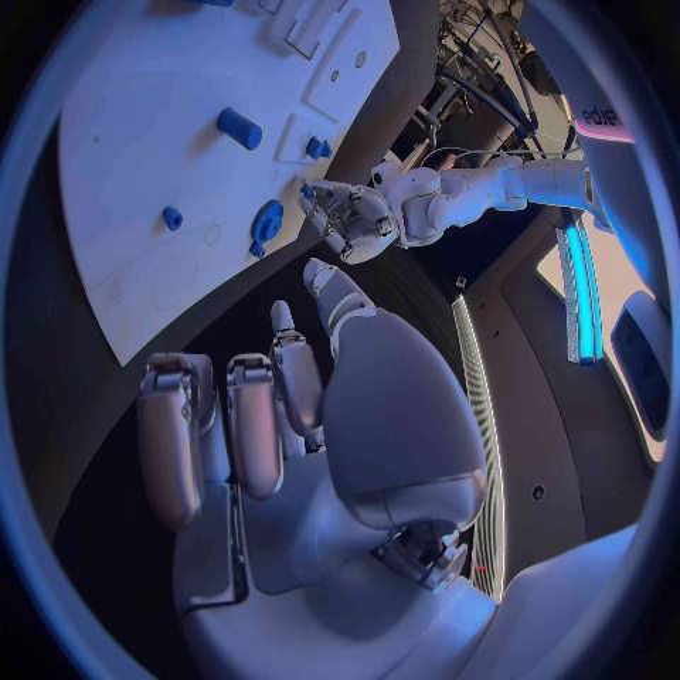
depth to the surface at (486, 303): 216 centimetres
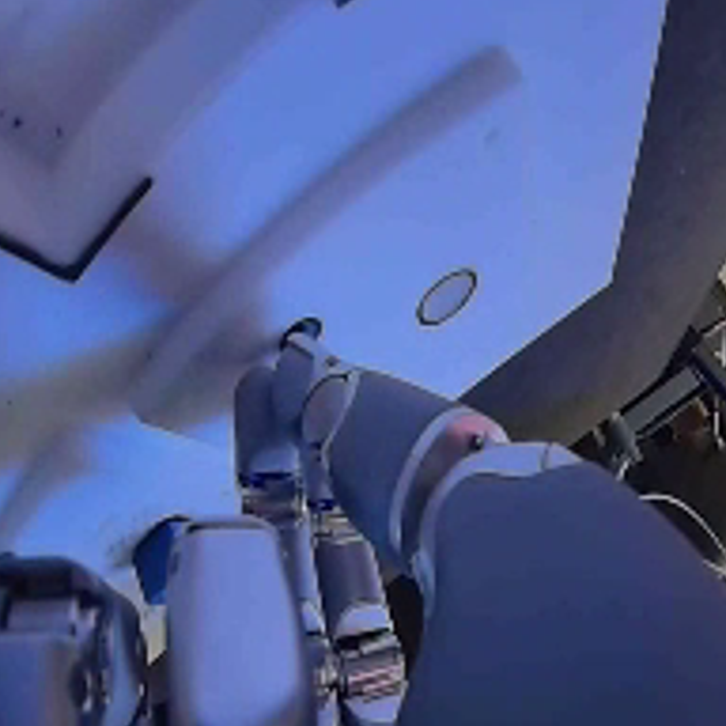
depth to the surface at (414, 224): 13 centimetres
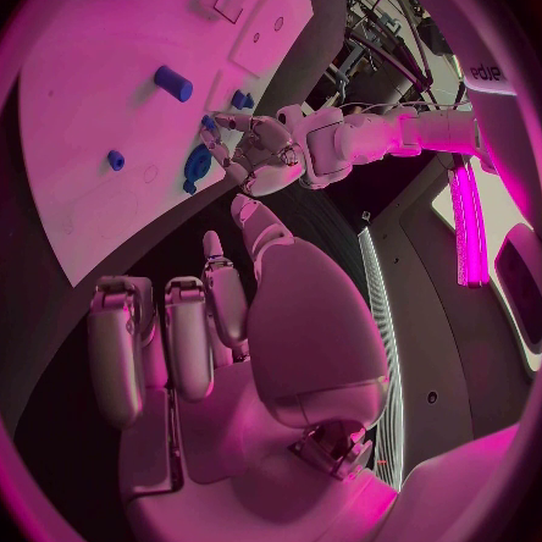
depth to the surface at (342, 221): 244 centimetres
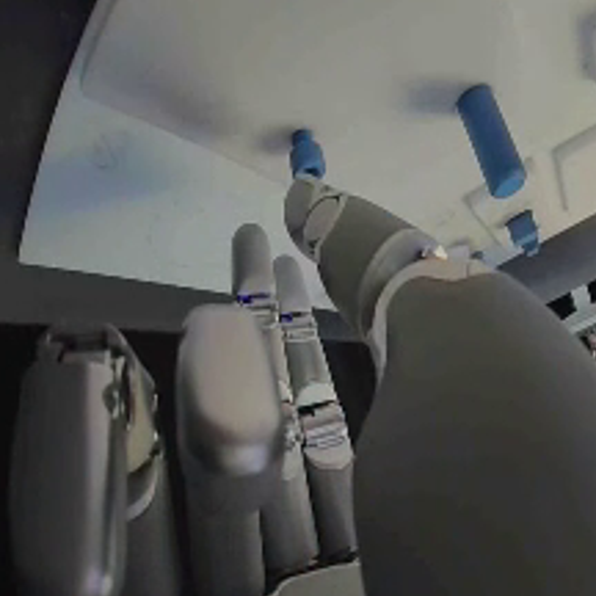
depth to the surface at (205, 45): 10 centimetres
